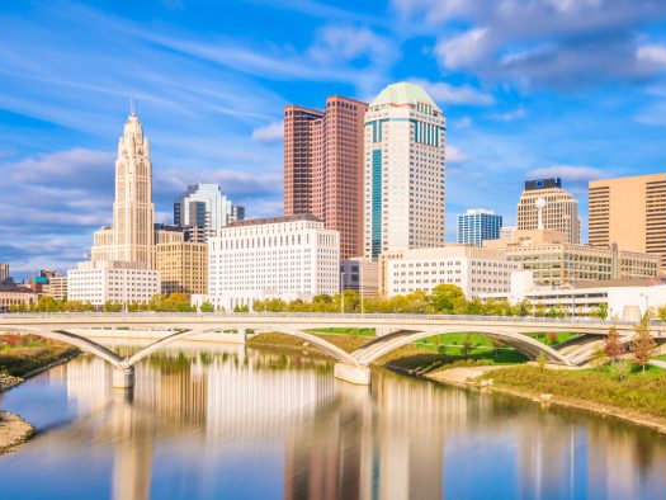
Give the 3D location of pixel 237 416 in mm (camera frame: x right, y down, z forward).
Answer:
(-7606, 13325, 68126)

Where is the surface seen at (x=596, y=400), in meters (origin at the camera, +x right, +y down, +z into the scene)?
(21.80, 12.43, 70.75)

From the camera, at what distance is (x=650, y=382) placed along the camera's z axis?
226ft

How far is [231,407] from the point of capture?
2861 inches

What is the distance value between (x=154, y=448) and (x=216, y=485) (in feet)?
33.7

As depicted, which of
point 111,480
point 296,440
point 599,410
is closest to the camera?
point 111,480

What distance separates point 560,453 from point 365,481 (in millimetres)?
14148

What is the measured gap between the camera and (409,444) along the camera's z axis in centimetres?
5692

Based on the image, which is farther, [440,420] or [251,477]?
[440,420]

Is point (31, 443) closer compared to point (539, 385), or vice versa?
point (31, 443)

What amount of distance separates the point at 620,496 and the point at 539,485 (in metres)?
4.34

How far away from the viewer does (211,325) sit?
7897 centimetres

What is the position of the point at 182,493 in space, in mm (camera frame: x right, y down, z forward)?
(-7962, 12806, 44935)

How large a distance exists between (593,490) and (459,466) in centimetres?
818

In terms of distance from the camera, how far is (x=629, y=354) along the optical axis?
7954 centimetres

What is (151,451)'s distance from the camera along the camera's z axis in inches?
2142

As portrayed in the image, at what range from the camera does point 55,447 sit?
177 feet

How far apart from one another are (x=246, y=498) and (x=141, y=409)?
28763mm

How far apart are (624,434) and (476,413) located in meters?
12.9

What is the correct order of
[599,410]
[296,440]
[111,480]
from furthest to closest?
[599,410] → [296,440] → [111,480]

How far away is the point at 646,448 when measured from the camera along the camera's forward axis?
54949 millimetres

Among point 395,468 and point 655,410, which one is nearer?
point 395,468

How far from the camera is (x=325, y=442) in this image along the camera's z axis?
57.5 metres
